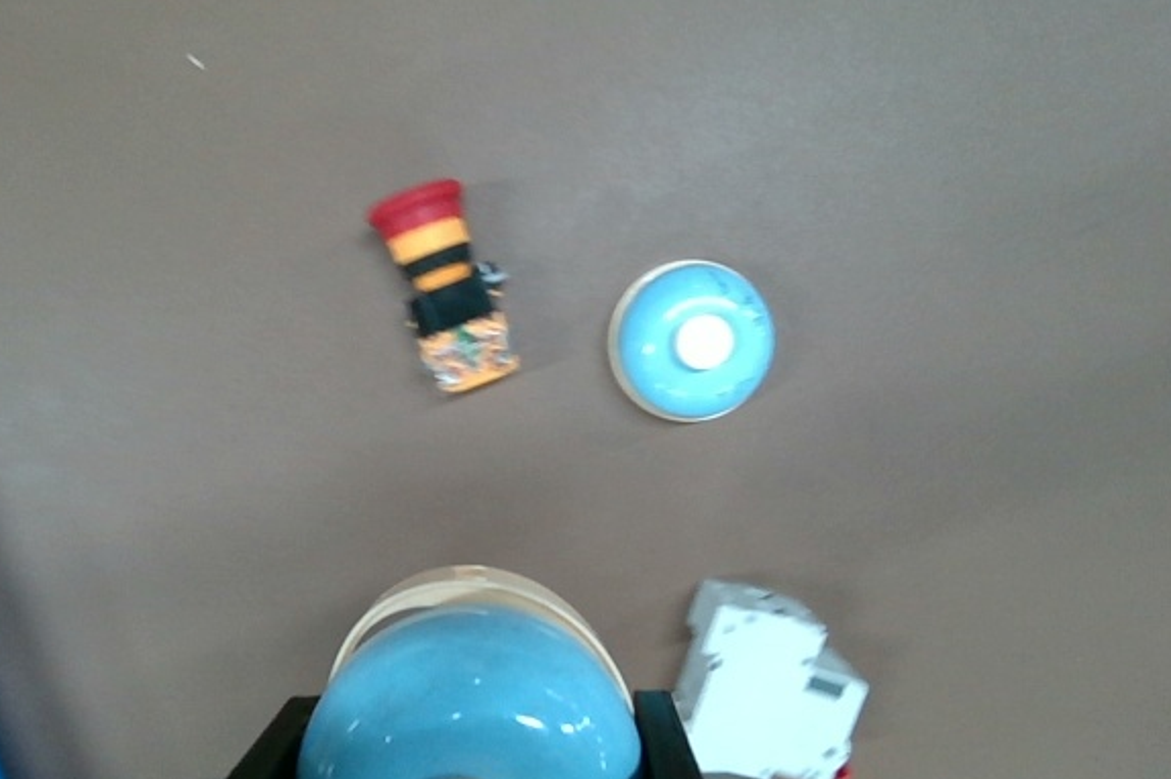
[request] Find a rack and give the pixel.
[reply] rack not found
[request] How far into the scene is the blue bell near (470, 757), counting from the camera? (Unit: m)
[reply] 0.117
